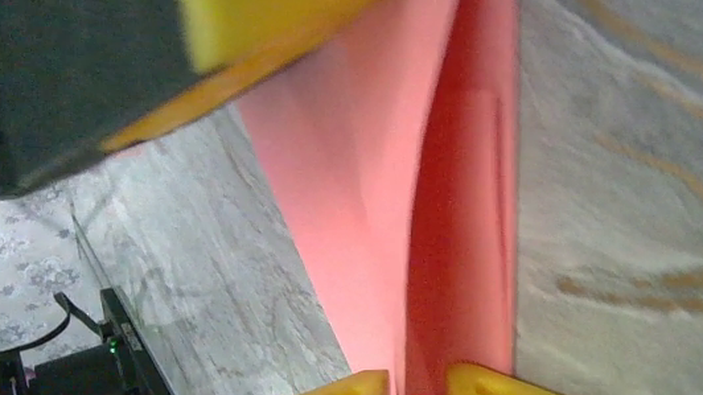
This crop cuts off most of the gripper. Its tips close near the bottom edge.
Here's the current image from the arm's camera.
Before approaching the edge-on folded paper at (x=451, y=210), how far must I move horizontally and vertically to be lined up, in cm? Count right and down as positive. [0.6, -3.2]
How far forward is the edge-on folded paper at (x=451, y=210), measured from the fingertips along where the gripper points, in cm? 1.0
